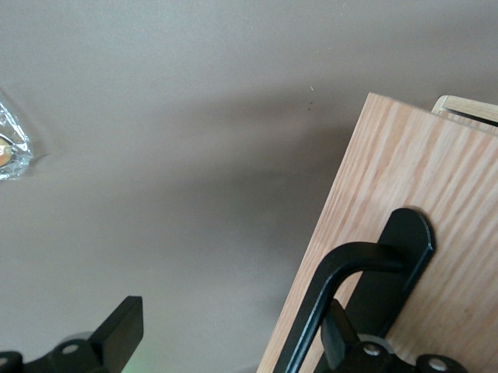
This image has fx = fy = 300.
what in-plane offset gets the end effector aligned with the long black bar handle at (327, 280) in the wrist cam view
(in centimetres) right by 4.5, then up by 1.8
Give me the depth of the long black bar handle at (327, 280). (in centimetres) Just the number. 13.2
